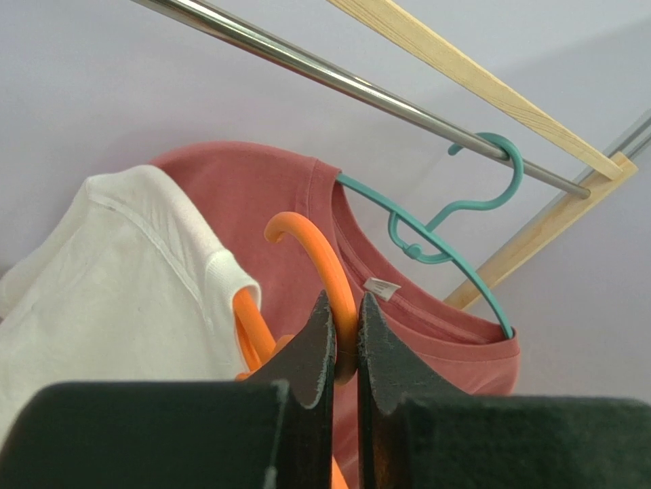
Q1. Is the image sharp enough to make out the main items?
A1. Yes, the main items are clear, though the picture is a little soft and grainy.

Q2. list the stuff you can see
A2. Two hangers, two garments, a metal rail, wooden rack parts, a pale wall and the dark gripper.

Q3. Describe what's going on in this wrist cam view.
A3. A dark two-fingered gripper is positioned at the hook of an orange hanger that carries a white garment. Behind it, a reddish-pink garment hangs on a teal hanger from a metal rail. The rail is part of a rack with light wooden pieces, in front of a pale wall.

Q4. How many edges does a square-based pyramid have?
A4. Eight edges

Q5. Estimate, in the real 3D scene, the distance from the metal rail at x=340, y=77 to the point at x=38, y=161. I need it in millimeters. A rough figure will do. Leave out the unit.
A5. 317

